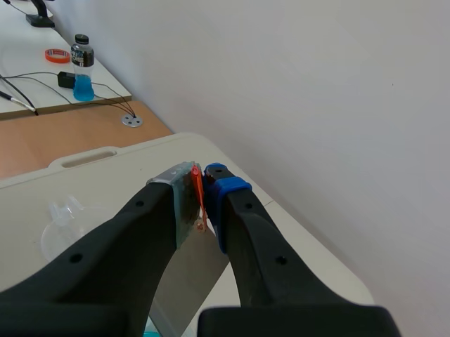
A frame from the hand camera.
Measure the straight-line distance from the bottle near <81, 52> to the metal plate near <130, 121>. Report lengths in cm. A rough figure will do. 26
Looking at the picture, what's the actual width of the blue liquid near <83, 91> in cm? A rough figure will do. 6
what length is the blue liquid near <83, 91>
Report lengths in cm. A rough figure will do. 9
